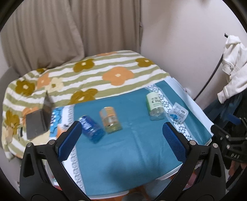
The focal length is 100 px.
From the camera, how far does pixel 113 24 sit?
1100 mm

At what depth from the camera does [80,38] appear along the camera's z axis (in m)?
0.95

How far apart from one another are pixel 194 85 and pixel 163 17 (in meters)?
0.83

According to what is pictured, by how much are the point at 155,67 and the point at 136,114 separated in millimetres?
709

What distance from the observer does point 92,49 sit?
125.5 centimetres

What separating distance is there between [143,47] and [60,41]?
1.22 m

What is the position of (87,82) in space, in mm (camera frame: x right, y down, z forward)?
(-319, -119, 829)

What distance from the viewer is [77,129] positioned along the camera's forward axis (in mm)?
95

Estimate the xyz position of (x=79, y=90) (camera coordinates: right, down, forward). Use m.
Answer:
(-0.381, -0.041, 0.768)

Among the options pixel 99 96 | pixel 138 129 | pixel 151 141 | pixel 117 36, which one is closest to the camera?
pixel 151 141

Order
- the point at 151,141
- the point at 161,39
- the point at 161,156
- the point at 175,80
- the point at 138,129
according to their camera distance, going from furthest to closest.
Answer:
the point at 161,39 > the point at 175,80 > the point at 138,129 > the point at 151,141 > the point at 161,156

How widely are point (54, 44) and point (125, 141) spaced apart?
138.0 cm

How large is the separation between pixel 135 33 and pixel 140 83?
1009 millimetres

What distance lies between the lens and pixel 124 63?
1.04 m

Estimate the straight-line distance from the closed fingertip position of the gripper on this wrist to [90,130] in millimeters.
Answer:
200

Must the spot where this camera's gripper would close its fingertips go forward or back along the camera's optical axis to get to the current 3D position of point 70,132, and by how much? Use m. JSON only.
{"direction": "back", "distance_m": 0.049}

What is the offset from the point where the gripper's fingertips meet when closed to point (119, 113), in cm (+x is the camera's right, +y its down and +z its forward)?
(-1.4, 4.2, 26.7)

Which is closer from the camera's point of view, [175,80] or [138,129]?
[138,129]

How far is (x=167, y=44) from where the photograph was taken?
2.955ft

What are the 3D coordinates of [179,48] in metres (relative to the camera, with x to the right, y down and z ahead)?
(0.584, -0.475, 0.770)

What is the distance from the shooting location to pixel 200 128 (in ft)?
0.97

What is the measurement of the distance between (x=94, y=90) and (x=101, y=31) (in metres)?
0.94

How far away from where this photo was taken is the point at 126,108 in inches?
16.39

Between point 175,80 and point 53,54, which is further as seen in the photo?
point 53,54

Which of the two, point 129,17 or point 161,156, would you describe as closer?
point 161,156

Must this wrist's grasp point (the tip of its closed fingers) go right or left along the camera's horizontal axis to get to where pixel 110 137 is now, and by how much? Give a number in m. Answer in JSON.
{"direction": "left", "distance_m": 0.044}

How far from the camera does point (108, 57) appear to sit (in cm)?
112.4
